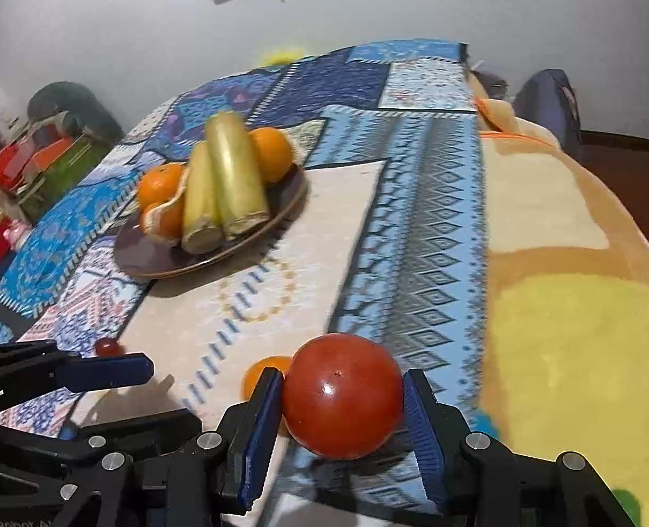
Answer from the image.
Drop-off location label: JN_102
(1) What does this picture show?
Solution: It shows black robotic grippers near some produce laid out on a patterned cloth.
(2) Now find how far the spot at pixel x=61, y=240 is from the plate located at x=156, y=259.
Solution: 23.5 cm.
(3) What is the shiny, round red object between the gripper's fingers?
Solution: It looks like a ripe tomato.
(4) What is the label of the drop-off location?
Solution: It is JN_102.
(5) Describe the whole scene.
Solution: A patterned blue and white cloth covers a surface, with a dark plate of fruit resting on it. Black gripper fingers reach in from the bottom edge around a round red item. A yellow and orange blanket lies on the right, and a pale wall stands behind.
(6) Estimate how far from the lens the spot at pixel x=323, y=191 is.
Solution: 28.1 cm.
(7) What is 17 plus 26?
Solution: 17 plus 26 is 43.
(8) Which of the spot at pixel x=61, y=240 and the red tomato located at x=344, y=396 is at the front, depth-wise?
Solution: The red tomato located at x=344, y=396.
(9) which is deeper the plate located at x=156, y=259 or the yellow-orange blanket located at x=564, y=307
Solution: The plate.
